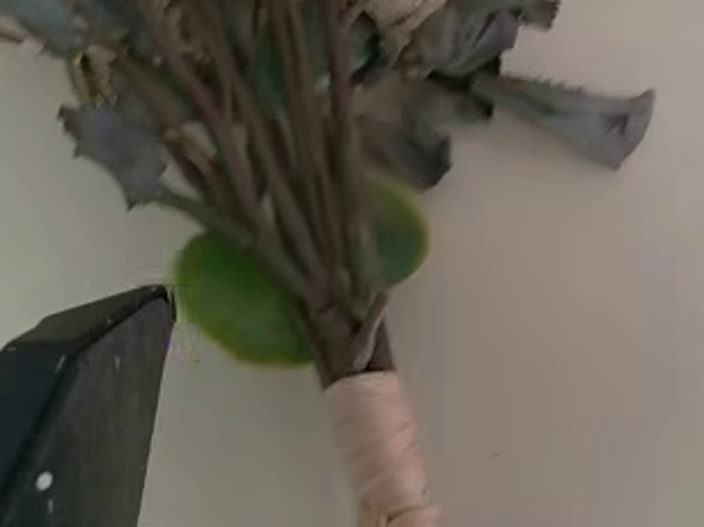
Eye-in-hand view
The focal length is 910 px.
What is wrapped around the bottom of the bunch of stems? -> A pale pinkish-tan wrap
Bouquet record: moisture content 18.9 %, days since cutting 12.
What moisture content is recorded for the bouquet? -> The bouquet's recorded moisture content is 18.9 %.
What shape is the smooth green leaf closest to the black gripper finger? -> Round
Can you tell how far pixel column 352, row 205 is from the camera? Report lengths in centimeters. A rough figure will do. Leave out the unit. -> 15
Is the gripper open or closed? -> Can't tell; only one finger shows
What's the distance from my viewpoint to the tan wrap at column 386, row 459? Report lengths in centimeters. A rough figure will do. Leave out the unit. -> 14
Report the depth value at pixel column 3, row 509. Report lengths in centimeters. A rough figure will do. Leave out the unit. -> 6
